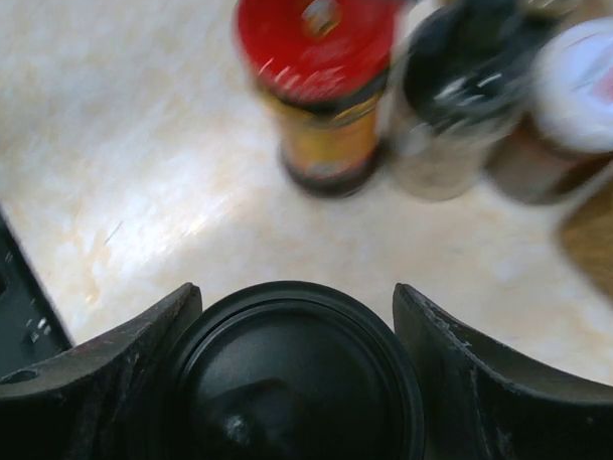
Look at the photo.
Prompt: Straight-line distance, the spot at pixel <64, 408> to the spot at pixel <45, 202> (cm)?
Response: 29.7 cm

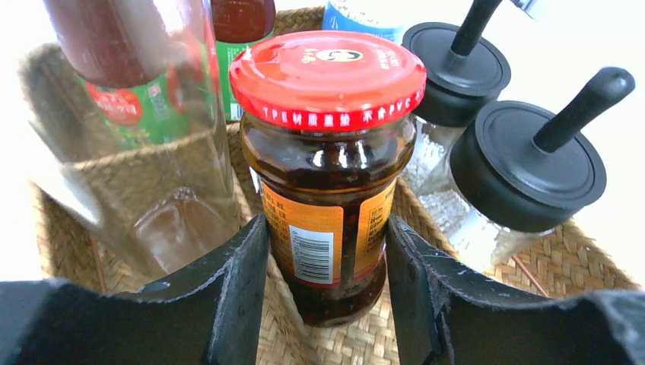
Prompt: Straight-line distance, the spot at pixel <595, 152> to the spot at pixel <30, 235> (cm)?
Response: 25.3 cm

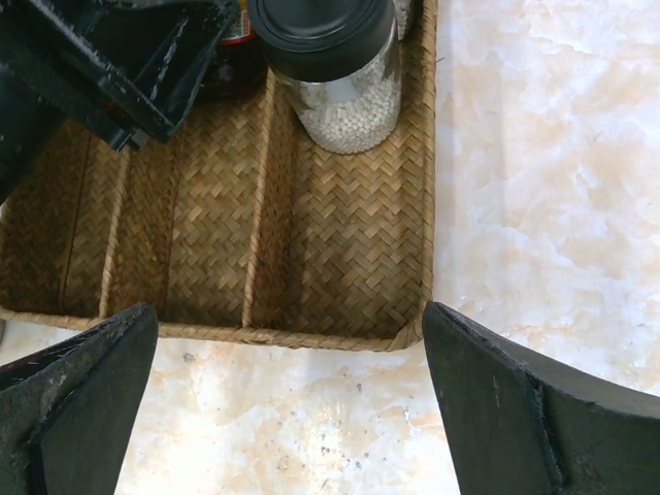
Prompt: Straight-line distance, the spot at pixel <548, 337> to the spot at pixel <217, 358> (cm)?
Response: 19.4 cm

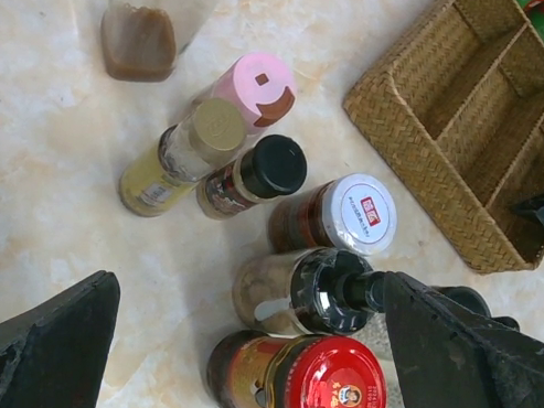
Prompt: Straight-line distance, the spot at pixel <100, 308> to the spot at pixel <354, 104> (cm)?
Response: 39.1 cm

